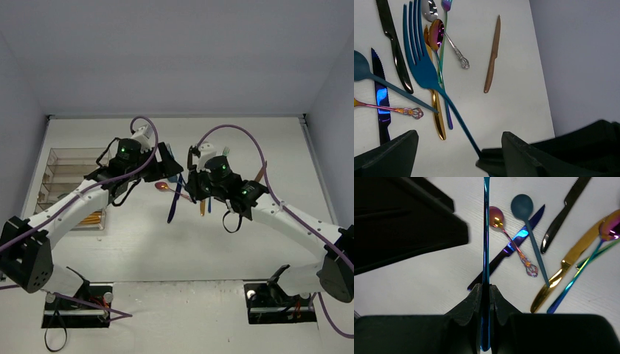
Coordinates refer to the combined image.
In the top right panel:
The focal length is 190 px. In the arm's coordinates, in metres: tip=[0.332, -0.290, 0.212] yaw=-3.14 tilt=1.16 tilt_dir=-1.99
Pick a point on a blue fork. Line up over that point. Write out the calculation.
Blue fork: pixel (423, 67)
Going straight down, the gripper lands at: (380, 133)
Gap right in the picture: about 0.065 m
Gap up in the picture: about 0.119 m
Picture right, in the arm's axes = (cos(yaw), sin(yaw)) = (cos(-3.14), sin(-3.14)) = (-1.000, -0.002)
Picture up, in the arm's axes = (-sin(yaw), cos(yaw)) = (0.002, -1.000)
Move = gap right * picture right + gap up * picture up = 0.065 * (-1.000, -0.002) + 0.119 * (0.002, -1.000) = (-0.065, -0.119) m
Target = tip + move = (0.332, -0.290) + (-0.065, -0.119) = (0.267, -0.409) m
Length of the move = sqrt((-0.065)^2 + (-0.119)^2) = 0.136 m
Already lined up (within 0.02 m)? 0.136 >= 0.02, so no
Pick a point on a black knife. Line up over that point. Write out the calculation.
Black knife: pixel (392, 43)
Going straight down, the gripper lands at: (380, 133)
Gap right in the picture: about 0.008 m
Gap up in the picture: about 0.144 m
Picture right, in the arm's axes = (cos(yaw), sin(yaw)) = (cos(-3.14), sin(-3.14)) = (-1.000, -0.002)
Picture up, in the arm's axes = (-sin(yaw), cos(yaw)) = (0.002, -1.000)
Move = gap right * picture right + gap up * picture up = 0.008 * (-1.000, -0.002) + 0.144 * (0.002, -1.000) = (-0.008, -0.144) m
Target = tip + move = (0.332, -0.290) + (-0.008, -0.144) = (0.324, -0.434) m
Length of the move = sqrt((-0.008)^2 + (-0.144)^2) = 0.144 m
Already lined up (within 0.02 m)? 0.144 >= 0.02, so no
